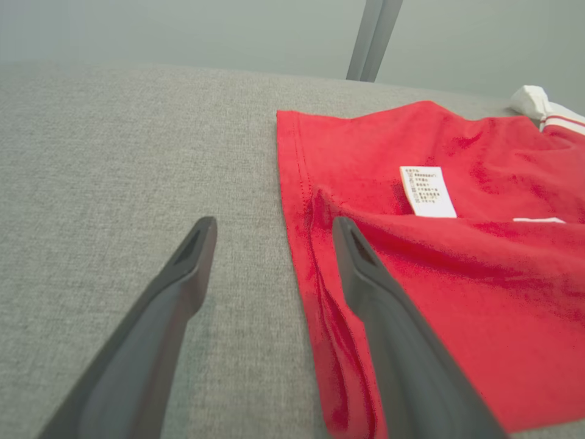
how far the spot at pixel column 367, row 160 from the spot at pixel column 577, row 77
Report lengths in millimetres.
834 millimetres
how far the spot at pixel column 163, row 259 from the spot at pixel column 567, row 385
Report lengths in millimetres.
186 millimetres
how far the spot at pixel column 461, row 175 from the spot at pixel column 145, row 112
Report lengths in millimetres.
239 millimetres
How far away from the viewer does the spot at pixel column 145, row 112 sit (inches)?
8.8 inches
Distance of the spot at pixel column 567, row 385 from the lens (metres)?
0.131 metres
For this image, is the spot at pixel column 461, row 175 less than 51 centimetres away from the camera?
Yes
